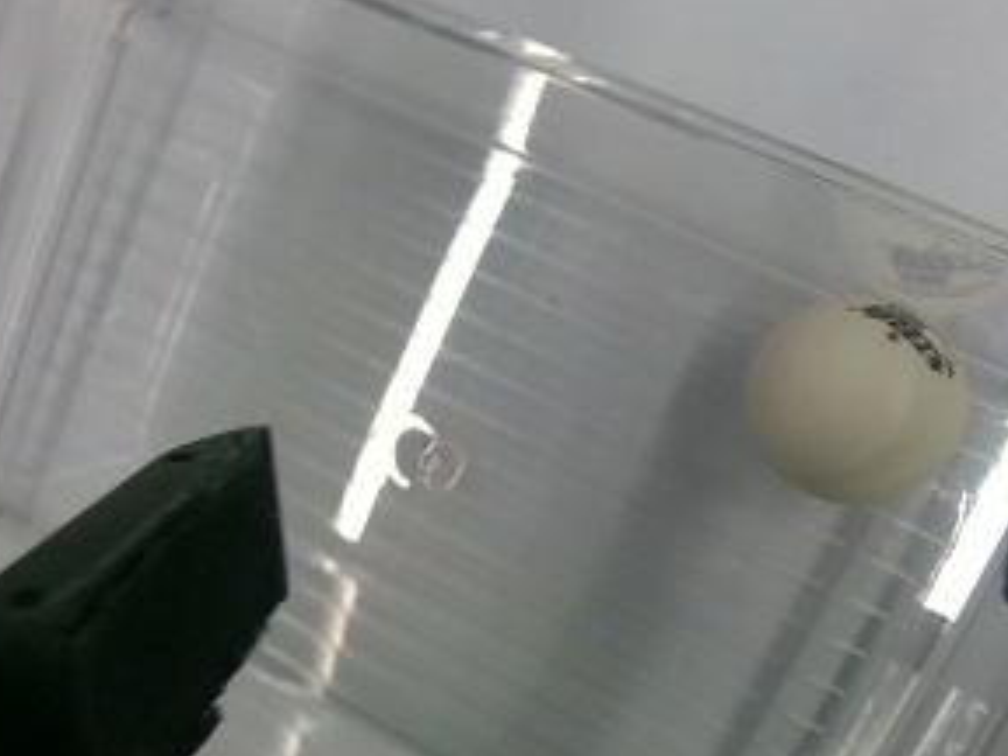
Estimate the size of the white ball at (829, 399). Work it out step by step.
Actual span ≈ 3.8 cm
Edges: (750, 399), (967, 399)
Apparent span = 967 − 750 = 217 px
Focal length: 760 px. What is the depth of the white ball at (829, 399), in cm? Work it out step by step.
Depth = focal length × actual span ÷ apparent span = 760 × 3.8 ÷ 217 = 13.3 cm
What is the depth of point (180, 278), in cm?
21.2
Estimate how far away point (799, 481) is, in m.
0.147
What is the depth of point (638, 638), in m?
0.193
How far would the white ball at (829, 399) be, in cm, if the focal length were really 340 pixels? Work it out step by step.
Depth = focal length × actual span ÷ apparent span = 340 × 3.8 ÷ 217 = 6.0 cm
